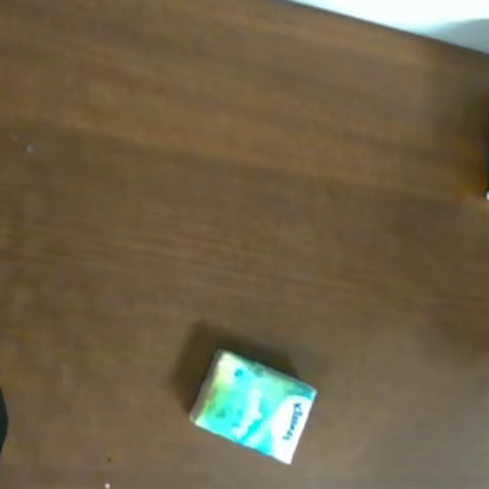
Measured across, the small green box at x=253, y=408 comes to 53 mm.
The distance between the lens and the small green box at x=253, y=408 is 388 mm.
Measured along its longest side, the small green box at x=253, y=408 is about 77 mm.
